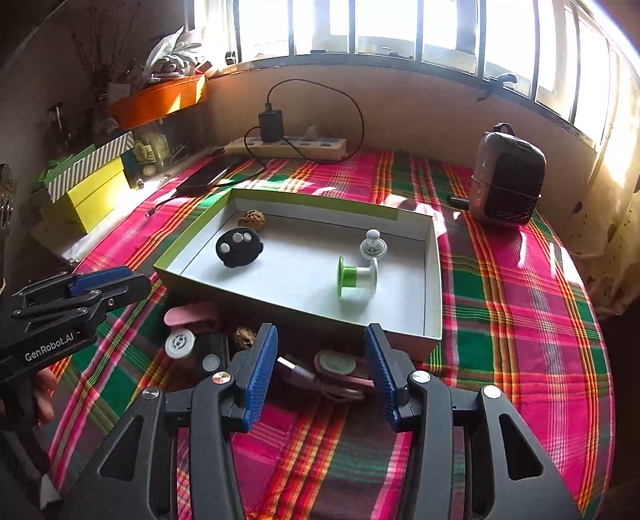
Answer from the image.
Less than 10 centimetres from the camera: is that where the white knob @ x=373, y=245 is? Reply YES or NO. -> NO
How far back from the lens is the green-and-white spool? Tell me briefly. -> It's about 19.3 centimetres away.
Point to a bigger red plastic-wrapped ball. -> I can't find the bigger red plastic-wrapped ball in this picture.
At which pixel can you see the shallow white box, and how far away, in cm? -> x=434, y=280, 18.8 centimetres
